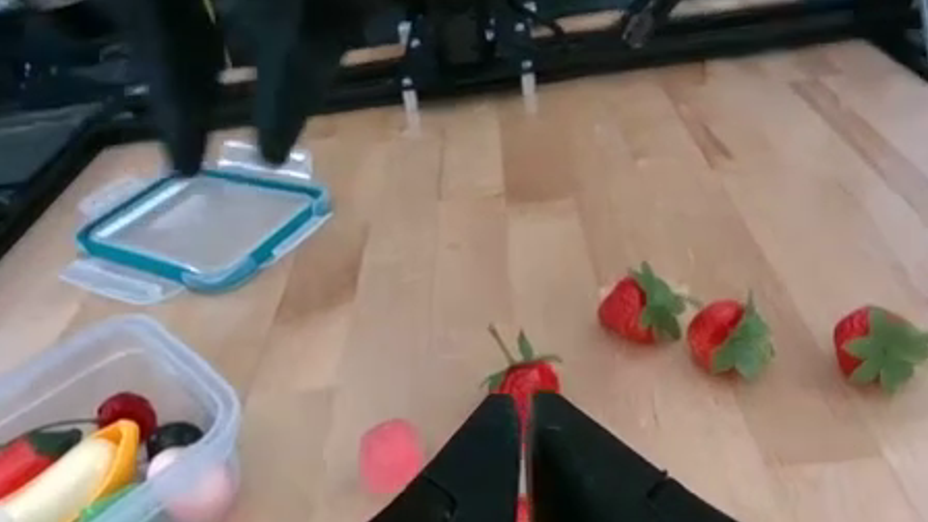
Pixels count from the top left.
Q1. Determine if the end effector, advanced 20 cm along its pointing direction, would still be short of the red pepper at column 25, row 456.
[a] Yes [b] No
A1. b

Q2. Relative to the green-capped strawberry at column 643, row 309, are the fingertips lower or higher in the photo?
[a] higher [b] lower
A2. b

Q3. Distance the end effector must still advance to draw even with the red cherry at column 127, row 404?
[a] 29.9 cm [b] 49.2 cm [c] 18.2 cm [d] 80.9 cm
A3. c

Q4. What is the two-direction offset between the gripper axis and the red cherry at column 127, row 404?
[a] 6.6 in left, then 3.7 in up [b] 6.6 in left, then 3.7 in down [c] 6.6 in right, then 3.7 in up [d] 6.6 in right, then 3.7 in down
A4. b

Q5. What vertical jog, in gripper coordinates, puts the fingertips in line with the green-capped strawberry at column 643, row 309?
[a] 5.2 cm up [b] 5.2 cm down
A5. b

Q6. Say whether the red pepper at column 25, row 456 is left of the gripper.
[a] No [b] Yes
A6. b

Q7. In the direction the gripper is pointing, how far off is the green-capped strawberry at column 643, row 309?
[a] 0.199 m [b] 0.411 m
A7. a

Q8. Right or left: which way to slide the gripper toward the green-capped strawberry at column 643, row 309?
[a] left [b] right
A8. b

